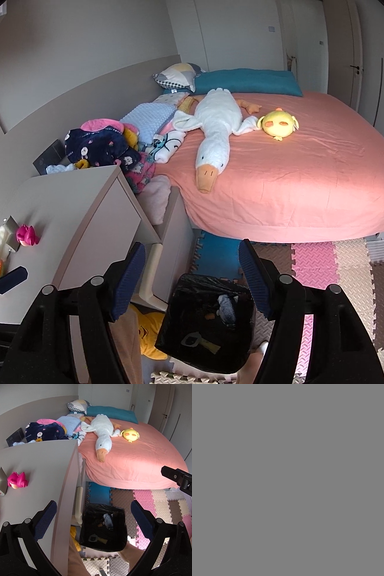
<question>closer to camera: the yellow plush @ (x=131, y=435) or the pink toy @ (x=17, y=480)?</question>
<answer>The pink toy is in front.</answer>
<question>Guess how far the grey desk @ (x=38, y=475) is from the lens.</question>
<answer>Looks like 212 mm.</answer>
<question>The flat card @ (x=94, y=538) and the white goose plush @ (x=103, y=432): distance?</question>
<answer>roughly 985 mm</answer>
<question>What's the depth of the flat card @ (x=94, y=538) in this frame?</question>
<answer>Around 697 mm.</answer>
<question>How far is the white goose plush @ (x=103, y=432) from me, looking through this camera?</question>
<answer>The camera is 794 mm from the white goose plush @ (x=103, y=432).</answer>
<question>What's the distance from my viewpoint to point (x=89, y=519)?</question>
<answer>That's 801 mm.</answer>
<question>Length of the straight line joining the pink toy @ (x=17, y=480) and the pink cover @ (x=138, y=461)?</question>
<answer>Best guess: 859 mm.</answer>
